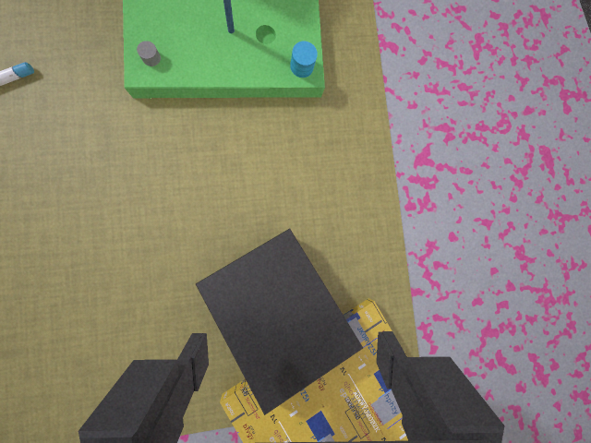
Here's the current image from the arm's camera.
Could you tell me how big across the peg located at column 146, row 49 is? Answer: 0.012 metres
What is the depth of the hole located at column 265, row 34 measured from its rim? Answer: 0.005 metres
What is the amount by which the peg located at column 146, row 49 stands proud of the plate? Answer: 0.008 metres
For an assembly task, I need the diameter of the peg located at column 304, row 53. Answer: 0.016 metres
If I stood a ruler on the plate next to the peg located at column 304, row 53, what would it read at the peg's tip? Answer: 0.014 metres
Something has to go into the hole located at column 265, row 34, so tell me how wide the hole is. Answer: 0.014 metres
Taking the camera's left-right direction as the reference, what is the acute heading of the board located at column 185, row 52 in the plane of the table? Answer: 4°
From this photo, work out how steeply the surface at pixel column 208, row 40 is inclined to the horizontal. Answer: 0°
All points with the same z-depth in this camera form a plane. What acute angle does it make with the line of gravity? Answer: 82°
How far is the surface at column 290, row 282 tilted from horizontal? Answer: 9°
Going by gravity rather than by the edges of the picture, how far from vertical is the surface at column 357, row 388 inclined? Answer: 90°
